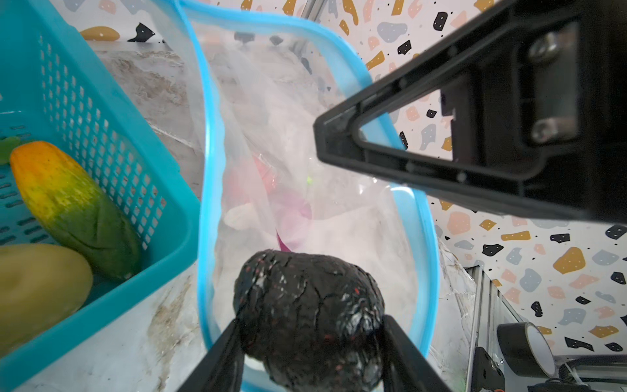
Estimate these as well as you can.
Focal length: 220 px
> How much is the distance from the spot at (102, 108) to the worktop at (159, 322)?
0.175 m.
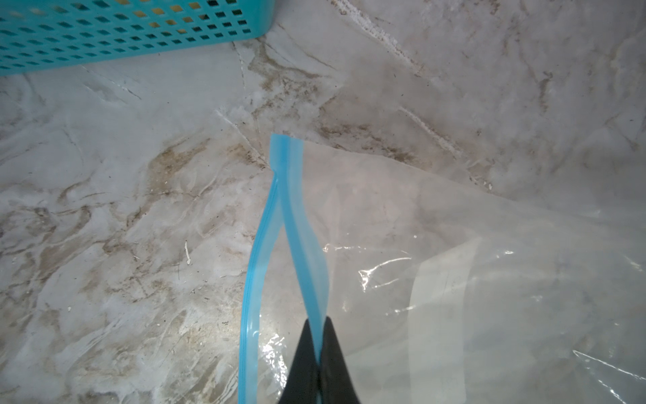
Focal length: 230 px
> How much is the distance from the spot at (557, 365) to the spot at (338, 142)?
0.285 m.
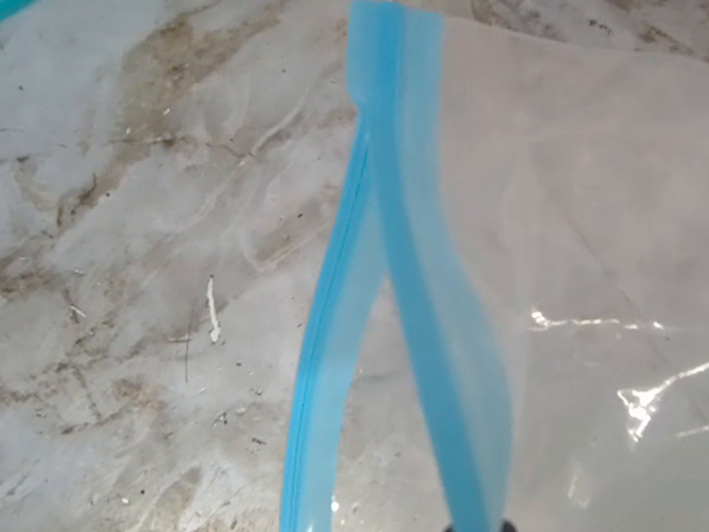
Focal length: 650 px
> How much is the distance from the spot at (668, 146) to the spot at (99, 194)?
0.176 m.
